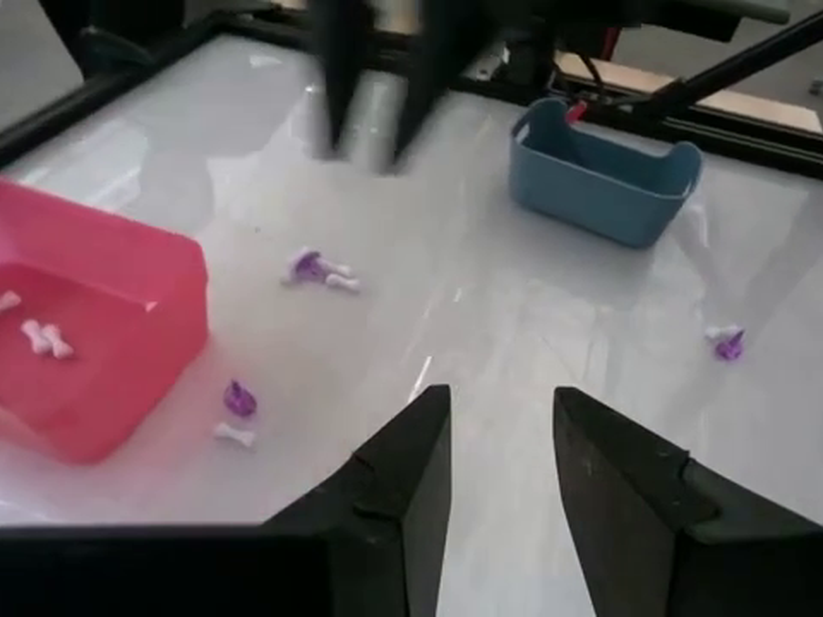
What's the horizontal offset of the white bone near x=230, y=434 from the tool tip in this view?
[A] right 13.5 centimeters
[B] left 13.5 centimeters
[B]

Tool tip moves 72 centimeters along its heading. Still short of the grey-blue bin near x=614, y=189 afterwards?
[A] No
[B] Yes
[A]

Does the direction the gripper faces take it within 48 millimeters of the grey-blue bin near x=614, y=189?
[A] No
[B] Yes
[A]

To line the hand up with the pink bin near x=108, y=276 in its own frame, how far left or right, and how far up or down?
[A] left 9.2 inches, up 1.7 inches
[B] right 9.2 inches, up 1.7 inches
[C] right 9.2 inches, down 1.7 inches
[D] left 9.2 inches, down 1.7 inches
[D]

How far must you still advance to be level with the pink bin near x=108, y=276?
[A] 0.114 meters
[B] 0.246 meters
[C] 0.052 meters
[B]

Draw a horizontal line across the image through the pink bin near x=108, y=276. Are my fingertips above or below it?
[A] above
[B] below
[B]

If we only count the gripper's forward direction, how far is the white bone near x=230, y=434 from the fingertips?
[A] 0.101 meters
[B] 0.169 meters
[B]

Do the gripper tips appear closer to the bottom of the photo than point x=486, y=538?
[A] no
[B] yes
[A]

